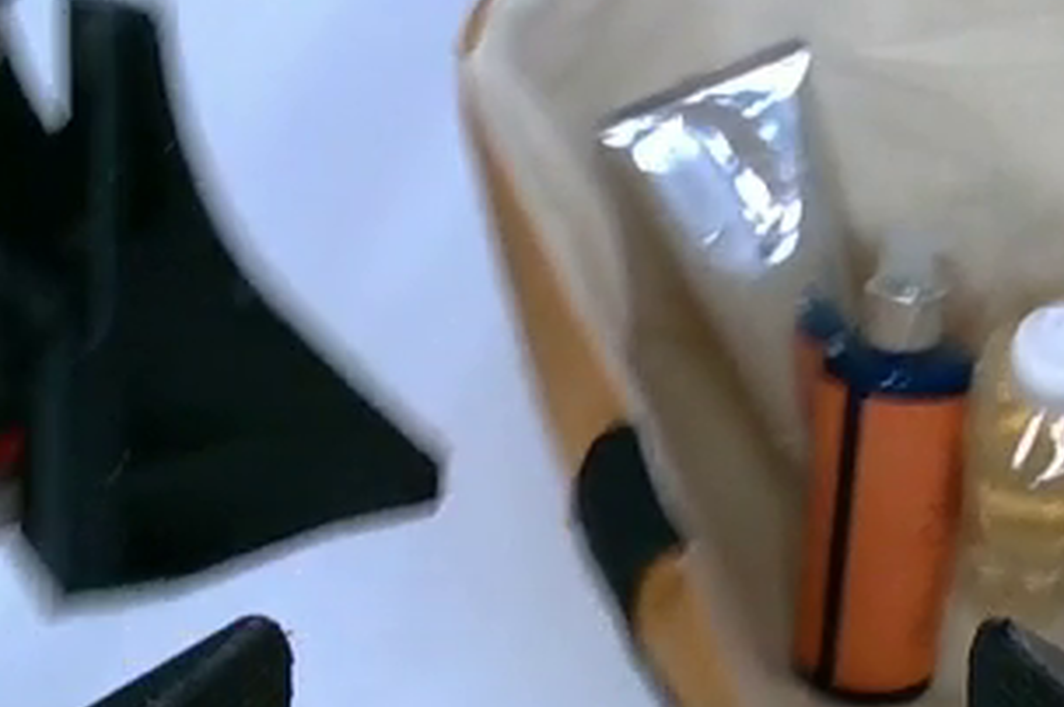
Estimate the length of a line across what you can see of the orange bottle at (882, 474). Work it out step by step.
Real span ≈ 17.0 cm
Edge pixels: (875, 702), (890, 240)
Span in pixels = √((890 - 875)² + (702 - 240)²) = 462 px
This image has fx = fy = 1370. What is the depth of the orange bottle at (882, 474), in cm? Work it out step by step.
Depth = focal length · real span / span in pixels = 1370 · 17.0 / 462 = 50.4 cm
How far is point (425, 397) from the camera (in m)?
0.644
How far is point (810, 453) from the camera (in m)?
0.506
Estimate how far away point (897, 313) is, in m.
0.473
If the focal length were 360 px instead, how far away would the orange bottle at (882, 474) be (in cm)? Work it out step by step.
Depth = focal length · real span / span in pixels = 360 · 17.0 / 462 = 13.2 cm
